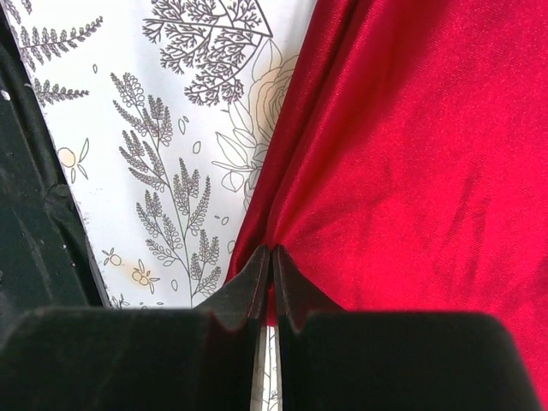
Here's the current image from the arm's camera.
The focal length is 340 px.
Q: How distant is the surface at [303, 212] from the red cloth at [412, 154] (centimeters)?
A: Around 5.0cm, point to point.
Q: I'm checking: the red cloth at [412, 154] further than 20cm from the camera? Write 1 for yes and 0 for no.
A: 0
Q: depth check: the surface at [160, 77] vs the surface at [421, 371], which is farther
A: The surface at [160, 77] is further away.
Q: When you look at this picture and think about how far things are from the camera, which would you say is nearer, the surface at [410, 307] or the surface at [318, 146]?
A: The surface at [318, 146] is closer to the camera.
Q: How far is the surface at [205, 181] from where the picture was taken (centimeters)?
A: Somewhere near 14.6cm.
